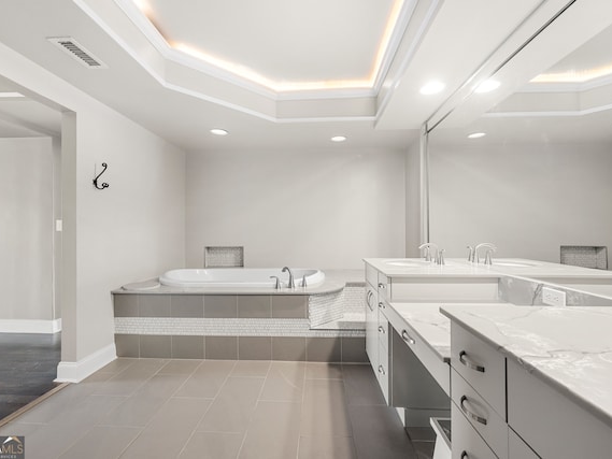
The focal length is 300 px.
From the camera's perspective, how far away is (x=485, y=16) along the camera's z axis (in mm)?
1442

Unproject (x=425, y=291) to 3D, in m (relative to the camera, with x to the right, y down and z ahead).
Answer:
(0.71, 0.37, 1.80)

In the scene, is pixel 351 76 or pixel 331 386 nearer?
pixel 331 386

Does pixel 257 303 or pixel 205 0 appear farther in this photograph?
pixel 257 303

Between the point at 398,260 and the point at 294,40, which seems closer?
the point at 294,40

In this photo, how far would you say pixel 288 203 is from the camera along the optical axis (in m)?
4.05

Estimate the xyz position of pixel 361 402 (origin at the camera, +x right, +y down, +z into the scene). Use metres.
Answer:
(0.37, 1.16, 2.02)

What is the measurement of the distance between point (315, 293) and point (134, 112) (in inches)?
90.6

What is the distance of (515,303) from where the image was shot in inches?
61.5

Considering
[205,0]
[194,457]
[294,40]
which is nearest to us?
[194,457]

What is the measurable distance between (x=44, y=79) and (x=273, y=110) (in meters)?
1.73

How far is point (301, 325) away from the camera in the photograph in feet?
8.59

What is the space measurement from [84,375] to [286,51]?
2.93 metres

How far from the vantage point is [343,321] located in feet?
8.78

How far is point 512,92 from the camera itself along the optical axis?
5.76 ft

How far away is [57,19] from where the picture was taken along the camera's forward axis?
1490mm

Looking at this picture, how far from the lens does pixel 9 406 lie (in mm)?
1892

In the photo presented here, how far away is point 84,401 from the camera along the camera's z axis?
197 centimetres

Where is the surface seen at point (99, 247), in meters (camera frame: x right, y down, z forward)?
(-1.72, 0.15, 2.47)

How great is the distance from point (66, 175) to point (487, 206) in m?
2.95

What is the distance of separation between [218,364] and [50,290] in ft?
7.36

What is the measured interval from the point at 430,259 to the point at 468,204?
70cm

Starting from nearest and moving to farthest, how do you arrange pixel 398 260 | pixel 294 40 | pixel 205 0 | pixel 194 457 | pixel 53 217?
pixel 194 457, pixel 205 0, pixel 294 40, pixel 398 260, pixel 53 217
